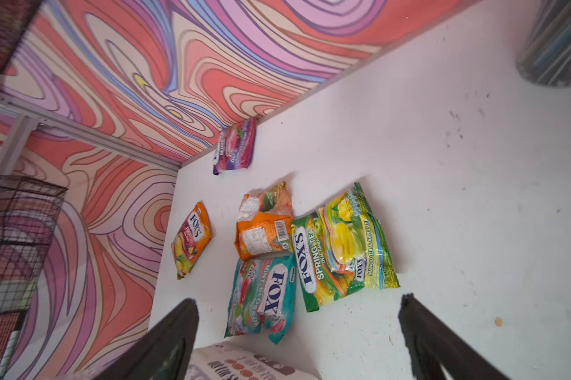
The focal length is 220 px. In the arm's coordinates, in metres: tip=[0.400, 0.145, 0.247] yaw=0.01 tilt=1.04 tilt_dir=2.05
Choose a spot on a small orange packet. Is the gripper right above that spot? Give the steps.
Small orange packet: pixel (266, 209)
Where the gripper would land: (407, 295)
Gap right in the picture ~ -0.201 m
Gap up in the picture ~ 0.130 m
Picture right, in the arm's axes = (cos(yaw), sin(yaw)) = (cos(0.01), sin(0.01)) = (1.000, 0.010)
Picture up, in the arm's axes = (-sin(yaw), cos(yaw)) = (-0.010, 1.000)
Move = gap right * picture right + gap up * picture up = -0.201 * (1.000, 0.010) + 0.130 * (-0.010, 1.000) = (-0.202, 0.128) m
Target = tip + move = (0.400, 0.145) + (-0.202, 0.128) = (0.198, 0.273) m
Length of the move = sqrt((-0.202)**2 + 0.128**2) = 0.239 m
Lined up (within 0.02 m)? 0.239 >= 0.02, so no
